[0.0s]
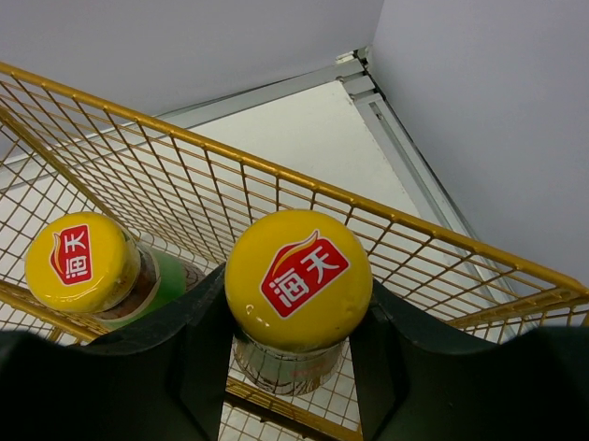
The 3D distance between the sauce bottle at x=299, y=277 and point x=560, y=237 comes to 0.31 meters.
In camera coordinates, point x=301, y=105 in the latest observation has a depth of 0.42 meters.
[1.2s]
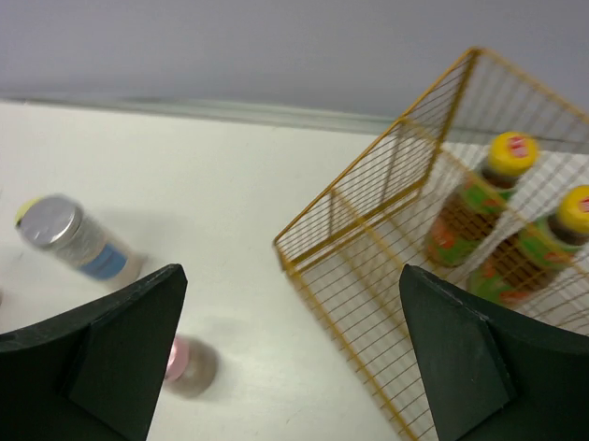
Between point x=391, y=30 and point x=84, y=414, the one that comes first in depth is point x=84, y=414.
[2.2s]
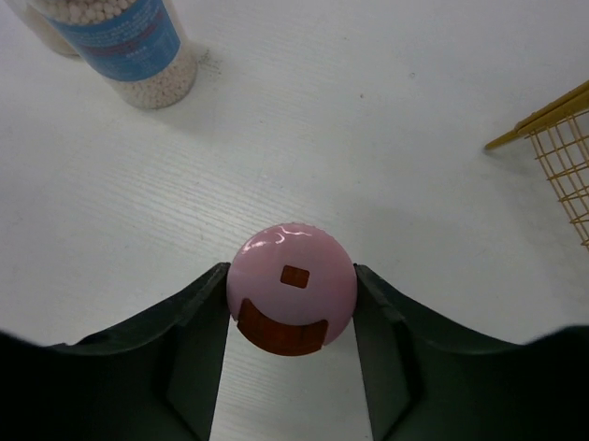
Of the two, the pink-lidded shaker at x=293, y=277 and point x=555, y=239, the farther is point x=555, y=239.
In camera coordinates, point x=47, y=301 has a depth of 0.22 meters.
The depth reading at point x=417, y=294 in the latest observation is 0.23 meters.
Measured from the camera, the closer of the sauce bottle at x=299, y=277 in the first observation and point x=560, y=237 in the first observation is the sauce bottle at x=299, y=277 in the first observation.
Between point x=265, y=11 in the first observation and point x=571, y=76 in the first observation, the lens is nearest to point x=571, y=76 in the first observation.
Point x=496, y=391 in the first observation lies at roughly 0.04 meters from the camera.
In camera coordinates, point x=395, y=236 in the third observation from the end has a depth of 0.36 meters.
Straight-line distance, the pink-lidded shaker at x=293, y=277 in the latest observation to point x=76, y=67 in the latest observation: 0.23 meters.
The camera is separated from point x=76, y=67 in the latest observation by 0.24 meters.
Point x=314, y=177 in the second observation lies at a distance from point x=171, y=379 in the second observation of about 0.32 meters.
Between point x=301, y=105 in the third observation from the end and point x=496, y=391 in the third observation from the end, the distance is 0.40 meters.
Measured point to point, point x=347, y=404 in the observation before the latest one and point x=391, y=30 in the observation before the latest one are 0.45 meters apart.
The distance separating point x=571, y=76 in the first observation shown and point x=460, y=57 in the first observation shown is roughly 0.10 meters.
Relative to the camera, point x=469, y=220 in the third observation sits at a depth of 0.24 meters.
